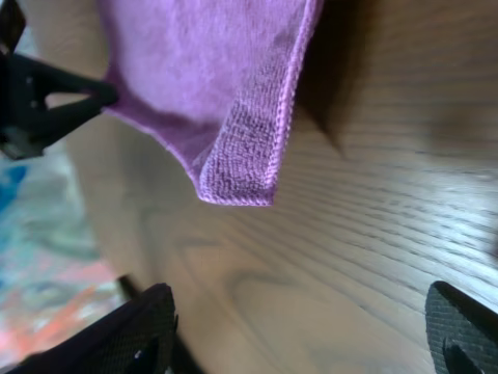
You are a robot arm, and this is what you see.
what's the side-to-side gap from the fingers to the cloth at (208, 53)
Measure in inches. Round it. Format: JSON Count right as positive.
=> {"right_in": -2}
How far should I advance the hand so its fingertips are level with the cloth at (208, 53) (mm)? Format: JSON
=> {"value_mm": 127}
